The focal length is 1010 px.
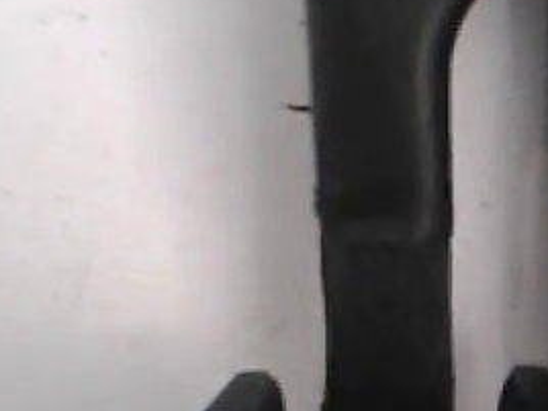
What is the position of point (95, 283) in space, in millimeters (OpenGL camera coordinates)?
(-26, -11, -150)

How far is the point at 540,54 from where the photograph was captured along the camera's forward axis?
131 millimetres

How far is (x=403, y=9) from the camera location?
96 millimetres

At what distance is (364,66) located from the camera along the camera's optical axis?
0.327 feet

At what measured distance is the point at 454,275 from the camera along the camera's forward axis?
142 mm

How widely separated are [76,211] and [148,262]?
12 mm

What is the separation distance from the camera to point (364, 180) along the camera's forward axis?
0.342ft

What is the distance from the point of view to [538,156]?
0.135 m

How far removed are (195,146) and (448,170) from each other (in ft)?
0.156

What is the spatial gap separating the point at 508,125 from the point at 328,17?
0.145 feet

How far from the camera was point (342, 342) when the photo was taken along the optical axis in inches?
4.43

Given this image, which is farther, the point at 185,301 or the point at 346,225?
the point at 185,301

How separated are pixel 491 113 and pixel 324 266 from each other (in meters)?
0.039

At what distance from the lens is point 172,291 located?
149 millimetres

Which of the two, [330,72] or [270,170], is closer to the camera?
[330,72]

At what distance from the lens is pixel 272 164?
0.141m

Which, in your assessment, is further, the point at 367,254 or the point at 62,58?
the point at 62,58

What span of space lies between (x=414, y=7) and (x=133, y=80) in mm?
55

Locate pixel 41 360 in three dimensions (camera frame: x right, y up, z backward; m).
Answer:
(-0.035, -0.023, -0.156)

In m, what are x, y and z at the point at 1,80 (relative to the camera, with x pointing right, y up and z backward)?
(-0.037, 0.017, -0.143)
